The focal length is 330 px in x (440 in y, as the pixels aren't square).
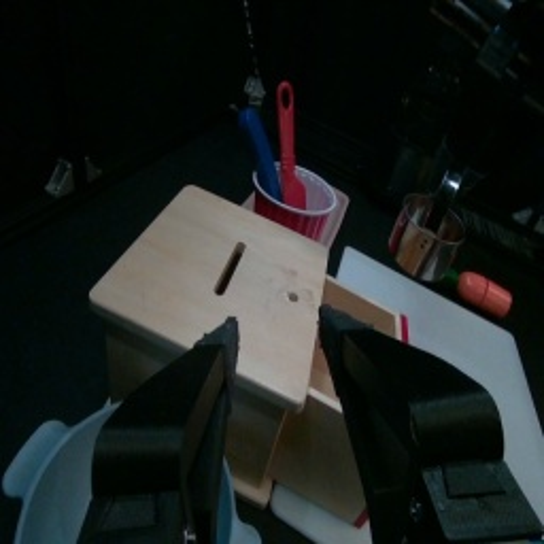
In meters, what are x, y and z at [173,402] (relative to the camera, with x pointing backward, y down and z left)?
(-0.082, 0.024, 0.024)

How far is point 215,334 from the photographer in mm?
124

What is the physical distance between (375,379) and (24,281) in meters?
0.387

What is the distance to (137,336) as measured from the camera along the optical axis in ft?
0.710

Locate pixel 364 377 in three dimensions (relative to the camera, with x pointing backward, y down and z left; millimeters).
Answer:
(-99, 23, -27)

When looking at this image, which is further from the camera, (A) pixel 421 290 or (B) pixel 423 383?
(A) pixel 421 290

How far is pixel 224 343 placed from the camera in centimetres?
11.7

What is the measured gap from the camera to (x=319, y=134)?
819 millimetres

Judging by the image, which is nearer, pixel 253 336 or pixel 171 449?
pixel 171 449

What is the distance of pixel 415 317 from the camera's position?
18.26 inches

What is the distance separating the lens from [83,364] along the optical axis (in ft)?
1.003

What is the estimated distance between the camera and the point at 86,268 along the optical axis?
379 millimetres

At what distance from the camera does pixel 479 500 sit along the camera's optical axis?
0.216ft

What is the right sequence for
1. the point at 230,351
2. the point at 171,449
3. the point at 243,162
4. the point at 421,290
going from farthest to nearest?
1. the point at 243,162
2. the point at 421,290
3. the point at 230,351
4. the point at 171,449

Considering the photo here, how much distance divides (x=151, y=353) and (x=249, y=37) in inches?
29.99

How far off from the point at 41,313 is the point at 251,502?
0.815 ft

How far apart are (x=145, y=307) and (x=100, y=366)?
0.132 m

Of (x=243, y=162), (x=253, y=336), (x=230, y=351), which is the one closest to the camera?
(x=230, y=351)

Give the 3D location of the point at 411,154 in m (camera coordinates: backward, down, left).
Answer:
(-0.599, -0.161, -0.252)

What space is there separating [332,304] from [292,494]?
125mm

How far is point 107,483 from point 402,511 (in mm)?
70

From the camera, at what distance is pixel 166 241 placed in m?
0.260

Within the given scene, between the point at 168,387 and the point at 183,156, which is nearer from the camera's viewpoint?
the point at 168,387
